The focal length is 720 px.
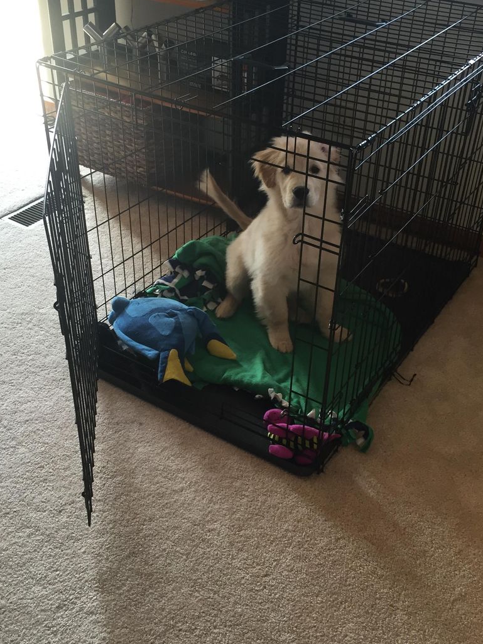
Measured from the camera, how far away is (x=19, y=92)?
4101 mm

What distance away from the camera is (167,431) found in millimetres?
1976

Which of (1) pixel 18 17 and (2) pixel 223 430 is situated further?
(1) pixel 18 17

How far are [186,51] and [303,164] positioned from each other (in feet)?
2.80

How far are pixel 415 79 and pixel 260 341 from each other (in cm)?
96

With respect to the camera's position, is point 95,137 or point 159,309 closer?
point 159,309

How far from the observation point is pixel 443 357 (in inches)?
90.2

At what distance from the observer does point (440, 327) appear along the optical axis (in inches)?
95.5

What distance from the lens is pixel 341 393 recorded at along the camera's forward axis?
1.96 metres

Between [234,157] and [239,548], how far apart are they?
1.61m

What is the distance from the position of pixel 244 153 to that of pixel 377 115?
0.41 meters

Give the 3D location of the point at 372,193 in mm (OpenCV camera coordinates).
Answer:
(311, -305, 1690)

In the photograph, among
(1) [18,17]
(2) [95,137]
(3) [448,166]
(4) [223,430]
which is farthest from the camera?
(1) [18,17]

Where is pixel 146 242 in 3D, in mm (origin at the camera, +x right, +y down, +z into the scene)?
(-373, -310, 2807)

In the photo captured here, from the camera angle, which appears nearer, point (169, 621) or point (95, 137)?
point (169, 621)

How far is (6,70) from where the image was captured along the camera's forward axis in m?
4.41

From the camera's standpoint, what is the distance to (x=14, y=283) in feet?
8.38

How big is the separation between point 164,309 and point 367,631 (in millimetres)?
1072

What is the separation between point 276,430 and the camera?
189 cm

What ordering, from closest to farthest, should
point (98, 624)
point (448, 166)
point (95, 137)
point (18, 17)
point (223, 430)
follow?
point (98, 624) → point (223, 430) → point (448, 166) → point (95, 137) → point (18, 17)

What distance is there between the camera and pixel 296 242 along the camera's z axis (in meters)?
1.70

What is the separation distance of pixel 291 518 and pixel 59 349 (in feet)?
3.11

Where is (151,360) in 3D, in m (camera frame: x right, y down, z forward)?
(-0.26, 0.11, 2.08)
